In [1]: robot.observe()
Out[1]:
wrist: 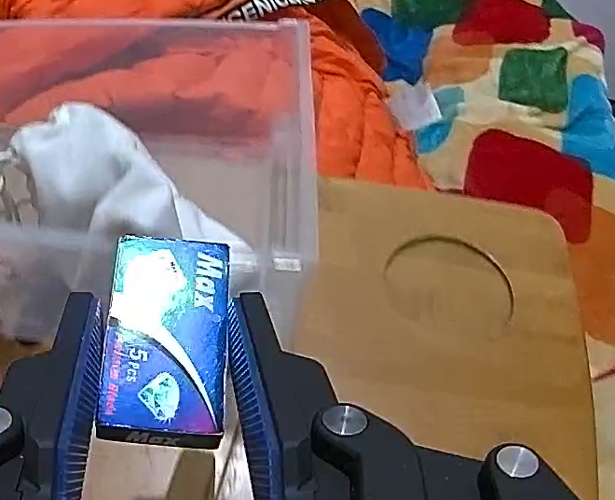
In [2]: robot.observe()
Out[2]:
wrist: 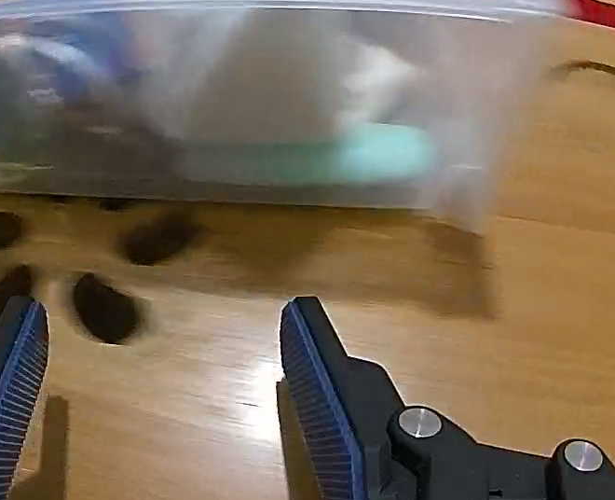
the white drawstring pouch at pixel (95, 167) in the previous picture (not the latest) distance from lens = 19.3 centimetres
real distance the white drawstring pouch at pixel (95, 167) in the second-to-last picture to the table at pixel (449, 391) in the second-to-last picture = 17.2 centimetres
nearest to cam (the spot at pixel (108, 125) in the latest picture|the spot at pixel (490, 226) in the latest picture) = the spot at pixel (108, 125) in the latest picture
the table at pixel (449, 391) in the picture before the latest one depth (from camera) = 24.2 centimetres
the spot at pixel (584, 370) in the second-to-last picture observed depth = 25.5 centimetres
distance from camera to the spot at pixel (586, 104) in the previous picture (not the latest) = 65.6 centimetres
